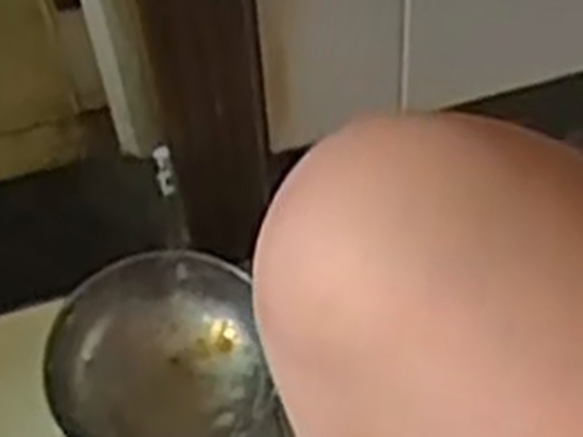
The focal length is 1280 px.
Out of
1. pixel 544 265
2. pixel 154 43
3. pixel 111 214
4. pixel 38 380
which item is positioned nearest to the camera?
pixel 544 265

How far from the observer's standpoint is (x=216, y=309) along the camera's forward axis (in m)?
0.833

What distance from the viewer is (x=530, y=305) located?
1.139ft

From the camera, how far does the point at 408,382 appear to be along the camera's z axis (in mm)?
367

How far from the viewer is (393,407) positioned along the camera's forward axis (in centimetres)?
37.6

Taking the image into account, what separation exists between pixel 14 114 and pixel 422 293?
0.687m

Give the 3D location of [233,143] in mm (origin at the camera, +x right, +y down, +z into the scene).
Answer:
(-34, -45, 767)

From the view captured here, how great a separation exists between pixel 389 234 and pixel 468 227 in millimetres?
22

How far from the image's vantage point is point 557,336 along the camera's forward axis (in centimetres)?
34.9

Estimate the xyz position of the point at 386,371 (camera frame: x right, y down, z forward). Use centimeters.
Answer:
(2.7, 4.4, 36.7)

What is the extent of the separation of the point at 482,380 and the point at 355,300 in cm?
4.2

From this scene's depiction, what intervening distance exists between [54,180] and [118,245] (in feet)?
0.216

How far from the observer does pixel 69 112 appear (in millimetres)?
963

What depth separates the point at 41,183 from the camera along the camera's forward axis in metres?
0.937

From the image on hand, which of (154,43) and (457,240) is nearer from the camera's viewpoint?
(457,240)

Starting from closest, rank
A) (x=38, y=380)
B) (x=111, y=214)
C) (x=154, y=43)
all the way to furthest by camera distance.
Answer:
(x=154, y=43) → (x=38, y=380) → (x=111, y=214)

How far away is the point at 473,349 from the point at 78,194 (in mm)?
619

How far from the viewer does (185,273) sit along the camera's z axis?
2.709 ft

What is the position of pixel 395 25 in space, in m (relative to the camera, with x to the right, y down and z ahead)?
(0.062, -0.114, 0.752)

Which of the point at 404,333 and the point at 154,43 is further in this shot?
the point at 154,43

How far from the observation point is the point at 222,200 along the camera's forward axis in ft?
2.650

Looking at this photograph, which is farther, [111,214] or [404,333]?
[111,214]

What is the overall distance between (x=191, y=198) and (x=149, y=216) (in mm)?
128
